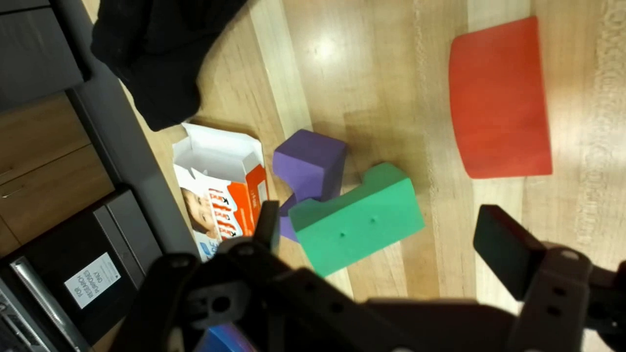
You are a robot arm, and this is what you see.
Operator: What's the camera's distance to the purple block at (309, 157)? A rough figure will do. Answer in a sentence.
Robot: The distance between the lens and the purple block at (309, 157) is 230 millimeters.
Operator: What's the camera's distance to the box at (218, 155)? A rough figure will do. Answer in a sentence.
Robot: The distance between the lens and the box at (218, 155) is 314 millimeters.
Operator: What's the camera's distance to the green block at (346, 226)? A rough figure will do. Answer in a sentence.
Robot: The distance between the lens and the green block at (346, 226) is 207 millimeters.
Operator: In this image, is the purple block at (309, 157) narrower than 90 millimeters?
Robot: yes
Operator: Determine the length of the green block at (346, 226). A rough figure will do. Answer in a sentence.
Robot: The length of the green block at (346, 226) is about 72 millimeters.
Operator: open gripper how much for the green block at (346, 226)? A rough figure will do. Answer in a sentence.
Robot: The green block at (346, 226) measures 39 millimeters across.
